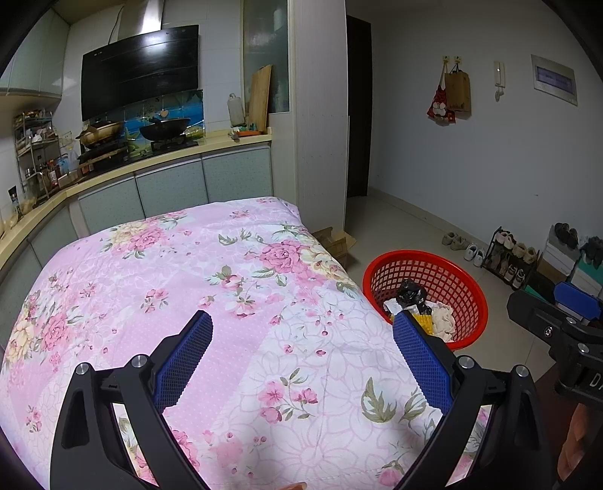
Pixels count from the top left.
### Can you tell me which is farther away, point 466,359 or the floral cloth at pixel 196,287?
floral cloth at pixel 196,287

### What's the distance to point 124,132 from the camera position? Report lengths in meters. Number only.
1.098

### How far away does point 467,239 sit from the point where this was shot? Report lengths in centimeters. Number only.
161.3

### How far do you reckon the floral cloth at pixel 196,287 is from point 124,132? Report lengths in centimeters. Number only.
159.5

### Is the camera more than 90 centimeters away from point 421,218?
Yep.

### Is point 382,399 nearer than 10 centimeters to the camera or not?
Nope.

